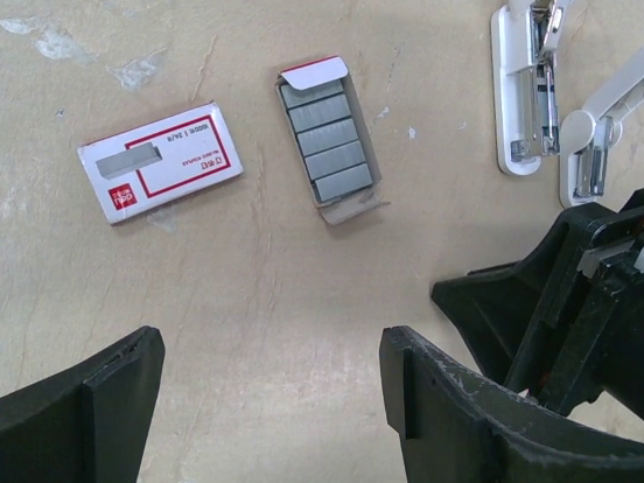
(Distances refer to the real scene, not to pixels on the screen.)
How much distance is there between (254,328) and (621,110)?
267 millimetres

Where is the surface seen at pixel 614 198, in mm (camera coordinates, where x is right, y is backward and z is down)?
(210, -367, -31)

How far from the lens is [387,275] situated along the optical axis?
0.298 meters

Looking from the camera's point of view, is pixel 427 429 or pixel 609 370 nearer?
pixel 427 429

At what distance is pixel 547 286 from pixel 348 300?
0.371 feet

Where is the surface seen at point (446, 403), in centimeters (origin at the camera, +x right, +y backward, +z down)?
(2.3, -9.5, 3.1)

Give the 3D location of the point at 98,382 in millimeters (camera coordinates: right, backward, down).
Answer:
(-44, -96, 28)

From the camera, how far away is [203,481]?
259 millimetres

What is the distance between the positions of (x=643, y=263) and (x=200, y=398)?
20.9cm

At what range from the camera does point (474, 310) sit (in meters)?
0.269

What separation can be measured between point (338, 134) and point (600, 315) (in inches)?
6.07

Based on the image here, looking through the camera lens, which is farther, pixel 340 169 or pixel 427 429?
pixel 340 169

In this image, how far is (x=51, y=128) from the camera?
0.750ft

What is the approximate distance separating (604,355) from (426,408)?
0.130 m

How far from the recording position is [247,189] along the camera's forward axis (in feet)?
0.869

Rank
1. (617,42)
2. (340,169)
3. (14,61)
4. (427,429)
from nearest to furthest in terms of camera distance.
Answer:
(427,429) < (14,61) < (340,169) < (617,42)

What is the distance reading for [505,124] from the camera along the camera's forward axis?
0.316 metres

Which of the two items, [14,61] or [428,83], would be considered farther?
[428,83]

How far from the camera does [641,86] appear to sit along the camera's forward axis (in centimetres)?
30.4

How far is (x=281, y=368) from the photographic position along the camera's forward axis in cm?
27.4

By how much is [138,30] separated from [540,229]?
0.273 meters

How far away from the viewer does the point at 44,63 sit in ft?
0.745

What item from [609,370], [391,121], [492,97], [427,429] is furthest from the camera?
[492,97]
